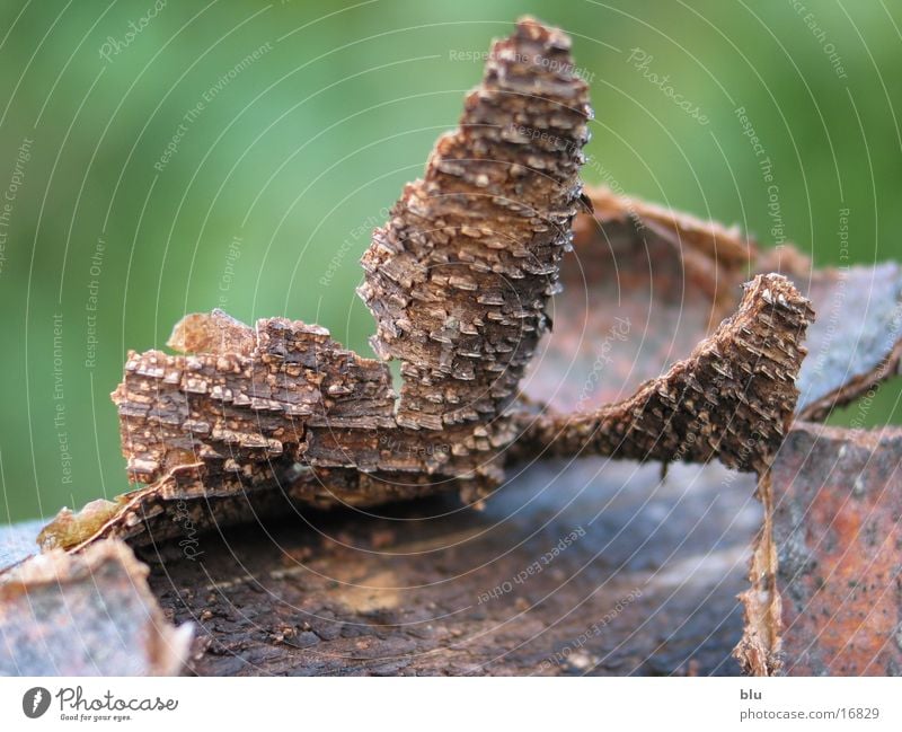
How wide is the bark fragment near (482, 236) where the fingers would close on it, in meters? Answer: About 0.017 m.
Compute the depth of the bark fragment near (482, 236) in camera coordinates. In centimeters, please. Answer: About 12.5 cm.
